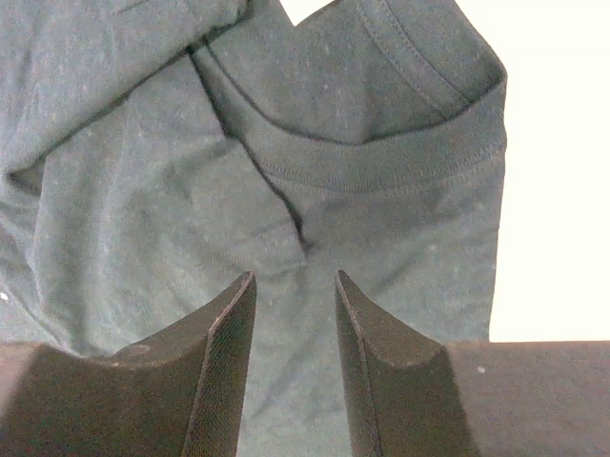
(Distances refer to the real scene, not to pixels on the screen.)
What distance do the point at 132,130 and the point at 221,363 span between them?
12.9 centimetres

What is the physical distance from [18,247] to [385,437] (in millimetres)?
244

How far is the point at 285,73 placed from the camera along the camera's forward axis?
155 mm

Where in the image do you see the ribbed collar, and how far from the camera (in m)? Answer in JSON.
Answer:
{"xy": [381, 167], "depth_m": 0.163}

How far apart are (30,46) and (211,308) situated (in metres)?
0.158

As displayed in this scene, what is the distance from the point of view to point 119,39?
15.7 centimetres

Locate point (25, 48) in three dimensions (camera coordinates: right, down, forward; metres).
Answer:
(-0.128, -0.084, 0.170)

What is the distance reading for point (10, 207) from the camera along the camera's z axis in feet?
0.685

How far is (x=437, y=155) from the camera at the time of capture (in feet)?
0.512

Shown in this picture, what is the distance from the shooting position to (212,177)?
0.583 ft

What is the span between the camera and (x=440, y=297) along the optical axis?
187 millimetres

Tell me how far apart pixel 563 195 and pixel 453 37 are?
0.261 feet

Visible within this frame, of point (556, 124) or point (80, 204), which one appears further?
point (80, 204)

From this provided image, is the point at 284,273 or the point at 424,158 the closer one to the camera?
the point at 424,158

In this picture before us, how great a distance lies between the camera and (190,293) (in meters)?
0.213

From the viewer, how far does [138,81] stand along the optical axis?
6.43 inches

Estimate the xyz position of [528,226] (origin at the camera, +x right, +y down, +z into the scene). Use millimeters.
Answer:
(97, -2, 163)

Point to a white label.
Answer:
[303, 8]

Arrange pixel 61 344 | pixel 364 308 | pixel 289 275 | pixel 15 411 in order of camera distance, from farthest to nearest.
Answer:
pixel 61 344
pixel 289 275
pixel 364 308
pixel 15 411
